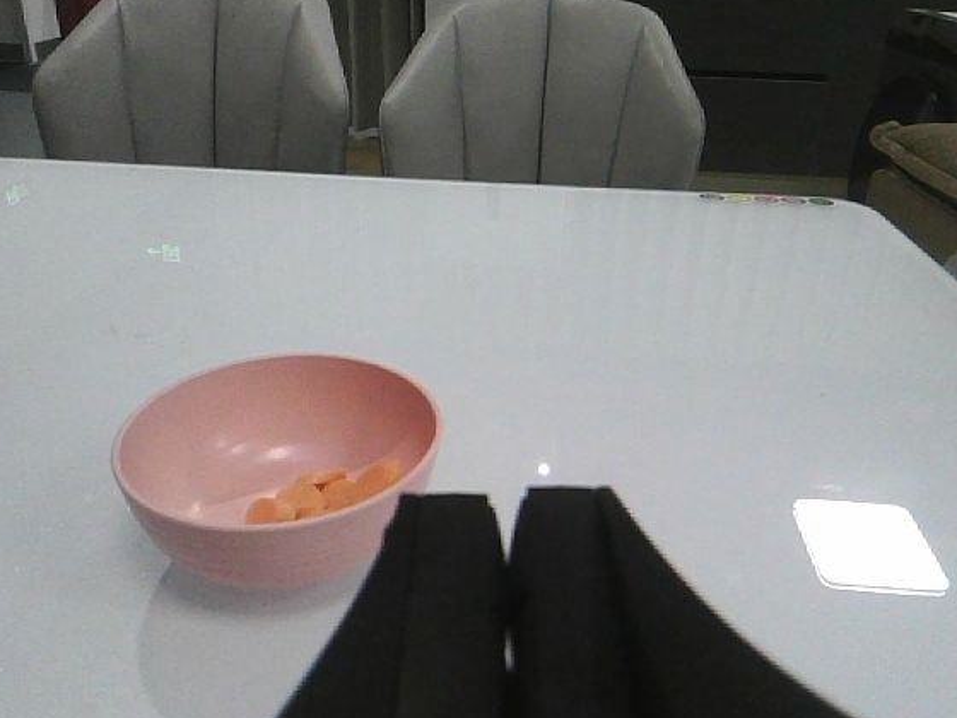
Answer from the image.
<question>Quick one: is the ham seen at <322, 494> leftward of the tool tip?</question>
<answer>yes</answer>
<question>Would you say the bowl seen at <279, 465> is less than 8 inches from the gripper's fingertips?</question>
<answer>no</answer>
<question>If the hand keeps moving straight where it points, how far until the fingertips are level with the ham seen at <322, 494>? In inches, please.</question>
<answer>8.9 inches from the fingertips.</answer>
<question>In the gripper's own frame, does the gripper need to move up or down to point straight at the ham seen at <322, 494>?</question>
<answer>In the tool frame, the vertical direction toward the ham seen at <322, 494> is down.</answer>
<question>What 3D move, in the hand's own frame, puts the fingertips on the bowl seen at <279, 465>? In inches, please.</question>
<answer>Move 3.9 inches left, 4.9 inches down and 9.3 inches forward.</answer>
